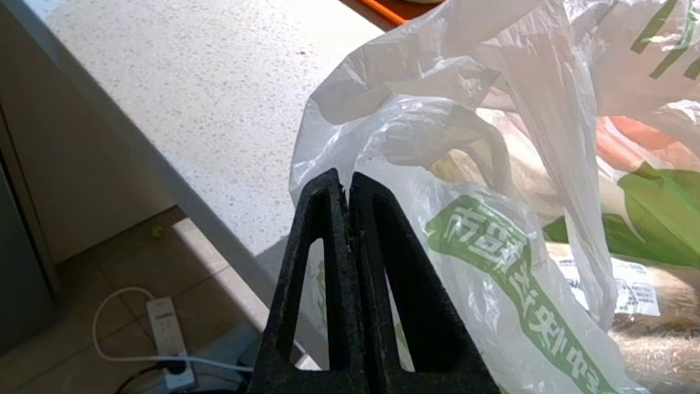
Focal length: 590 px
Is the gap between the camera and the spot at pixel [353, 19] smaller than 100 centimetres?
yes
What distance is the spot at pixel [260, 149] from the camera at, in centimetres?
It's 46.3 centimetres away.
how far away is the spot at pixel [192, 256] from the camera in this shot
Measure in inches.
Roughly 52.8 inches.
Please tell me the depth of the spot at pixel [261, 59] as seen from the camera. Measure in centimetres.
54.0 centimetres.
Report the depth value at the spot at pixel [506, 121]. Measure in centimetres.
36.8 centimetres, roughly.
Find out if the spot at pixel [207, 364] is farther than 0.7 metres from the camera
yes
